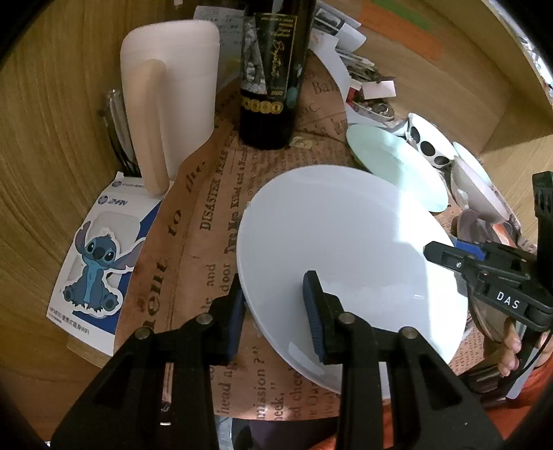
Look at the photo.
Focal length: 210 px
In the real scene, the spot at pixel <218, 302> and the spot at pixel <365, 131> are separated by 328 millimeters, point to point.
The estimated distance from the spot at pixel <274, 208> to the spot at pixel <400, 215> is 127 millimeters.
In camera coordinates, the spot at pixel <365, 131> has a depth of 302 millimeters.
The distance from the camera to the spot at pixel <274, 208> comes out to 151 millimeters.
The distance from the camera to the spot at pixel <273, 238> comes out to 140 millimeters.
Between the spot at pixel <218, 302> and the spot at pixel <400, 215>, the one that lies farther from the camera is the spot at pixel <400, 215>.
